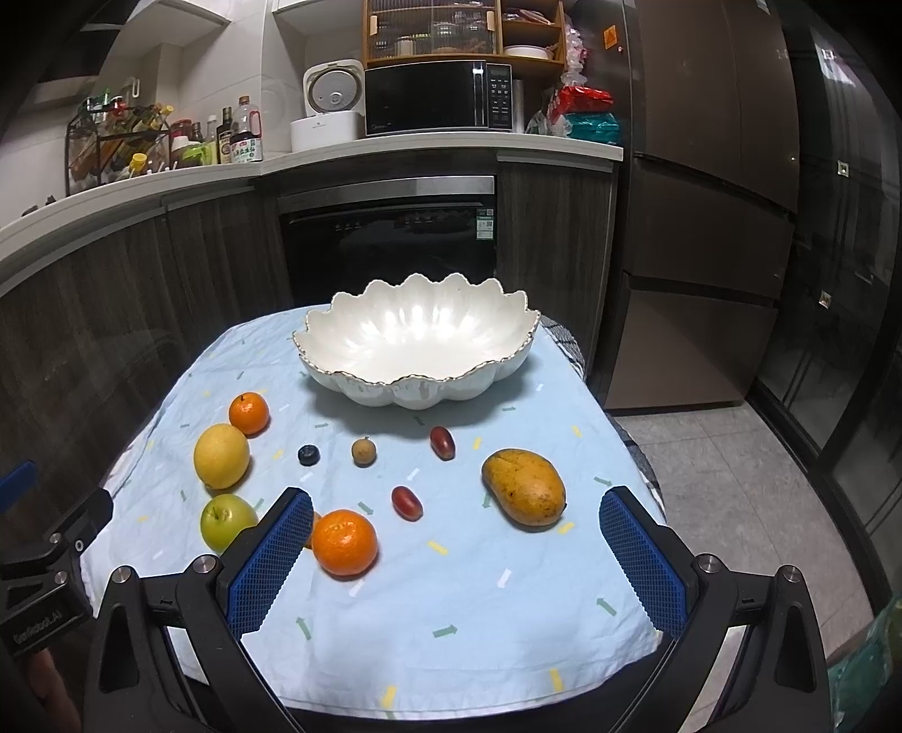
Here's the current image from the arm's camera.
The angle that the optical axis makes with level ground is 31 deg.
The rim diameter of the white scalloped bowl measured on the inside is 27 centimeters.
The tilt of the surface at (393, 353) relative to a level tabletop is 2 deg.
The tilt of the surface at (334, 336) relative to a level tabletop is 50 deg.
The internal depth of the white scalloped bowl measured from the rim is 6 centimeters.
